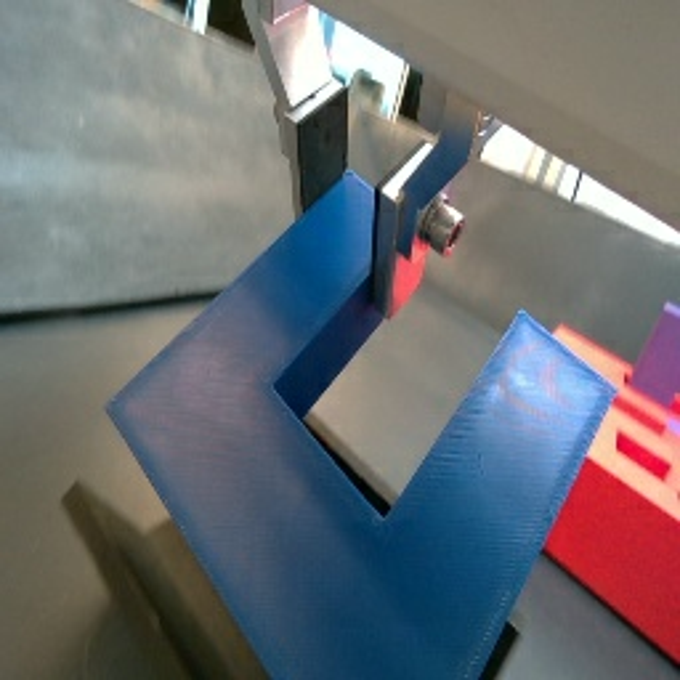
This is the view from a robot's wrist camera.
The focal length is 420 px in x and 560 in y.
Operator: How far into the scene is the spot at (604, 280), counting from the camera? [metres]
Robot: 0.472 m or so.
Operator: Please compare the spot at (19, 561) and the spot at (670, 389) and say which is nearer to the camera.
Robot: The spot at (19, 561) is closer.
Operator: Please give distance of the spot at (325, 638) from the spot at (670, 389). [metres]
Robot: Looks like 0.344 m.
Operator: What distance separates the spot at (243, 221) from the camera? [metres]
Robot: It's roughly 0.385 m from the lens.
Operator: please estimate depth for the spot at (235, 203)
[metres]
Robot: 0.383 m.
